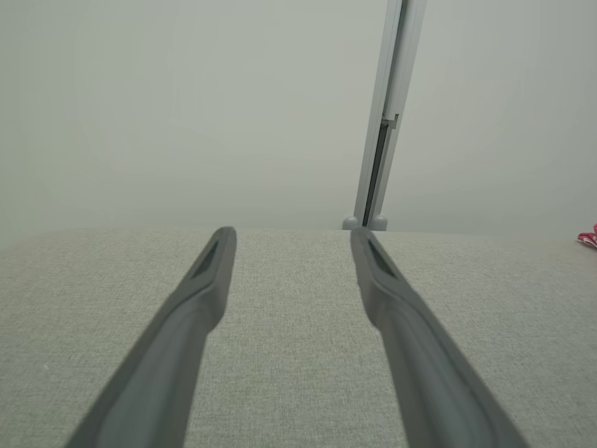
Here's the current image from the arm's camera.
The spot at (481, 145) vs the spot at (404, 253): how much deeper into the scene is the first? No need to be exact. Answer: 14 in
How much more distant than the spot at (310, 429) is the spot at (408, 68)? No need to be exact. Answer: 19 in
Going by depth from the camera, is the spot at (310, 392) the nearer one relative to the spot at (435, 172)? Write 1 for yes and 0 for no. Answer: 1
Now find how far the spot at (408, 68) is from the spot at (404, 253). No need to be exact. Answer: 19 in
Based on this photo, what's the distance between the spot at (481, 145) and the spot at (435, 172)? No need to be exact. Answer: 5 in
